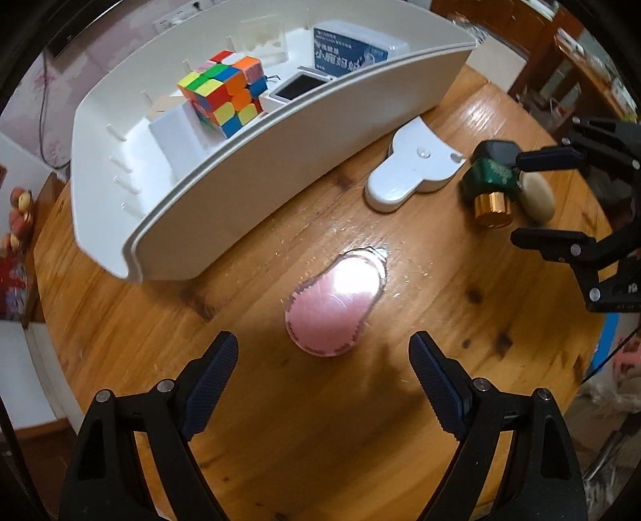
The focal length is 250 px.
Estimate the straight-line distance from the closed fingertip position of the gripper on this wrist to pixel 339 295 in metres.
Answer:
0.02

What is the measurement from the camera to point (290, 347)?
0.15m

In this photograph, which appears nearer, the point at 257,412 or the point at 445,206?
the point at 257,412

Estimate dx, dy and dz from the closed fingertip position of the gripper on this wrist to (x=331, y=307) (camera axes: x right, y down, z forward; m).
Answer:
(0.006, -0.012, 0.009)

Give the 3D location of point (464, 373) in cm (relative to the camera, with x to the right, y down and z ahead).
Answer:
(5.4, 4.0, 7.6)

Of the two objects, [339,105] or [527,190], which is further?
[527,190]

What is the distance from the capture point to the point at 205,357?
8.7cm

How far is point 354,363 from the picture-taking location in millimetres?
147

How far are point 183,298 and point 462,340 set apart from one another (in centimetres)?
20.1

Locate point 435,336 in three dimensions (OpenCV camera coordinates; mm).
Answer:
(76, 46, 148)

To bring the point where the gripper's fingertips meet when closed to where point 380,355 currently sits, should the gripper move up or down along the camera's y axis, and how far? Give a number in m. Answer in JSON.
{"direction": "down", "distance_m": 0.021}

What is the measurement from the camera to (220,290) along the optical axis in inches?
6.24

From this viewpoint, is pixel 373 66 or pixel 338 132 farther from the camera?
pixel 338 132

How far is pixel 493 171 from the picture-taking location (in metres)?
0.13

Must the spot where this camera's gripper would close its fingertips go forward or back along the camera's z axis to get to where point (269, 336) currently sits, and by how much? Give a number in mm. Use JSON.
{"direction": "forward", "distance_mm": 22}

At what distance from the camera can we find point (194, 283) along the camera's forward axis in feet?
0.53

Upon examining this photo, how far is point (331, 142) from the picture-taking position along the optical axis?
0.427 feet

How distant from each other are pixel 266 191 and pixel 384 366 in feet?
0.42

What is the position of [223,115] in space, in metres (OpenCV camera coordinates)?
(-0.077, -0.120, 0.155)

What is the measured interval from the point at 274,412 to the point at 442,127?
26.8cm

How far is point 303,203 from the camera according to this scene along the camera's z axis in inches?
6.60

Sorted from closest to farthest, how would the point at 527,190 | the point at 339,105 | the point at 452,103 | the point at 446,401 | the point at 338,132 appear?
the point at 446,401 < the point at 339,105 < the point at 338,132 < the point at 527,190 < the point at 452,103

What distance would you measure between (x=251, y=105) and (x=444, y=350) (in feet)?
0.79

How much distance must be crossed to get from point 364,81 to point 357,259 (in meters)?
0.10

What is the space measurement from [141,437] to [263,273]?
195 mm

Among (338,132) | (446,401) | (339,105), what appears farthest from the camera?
(338,132)

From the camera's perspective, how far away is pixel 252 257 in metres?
0.16
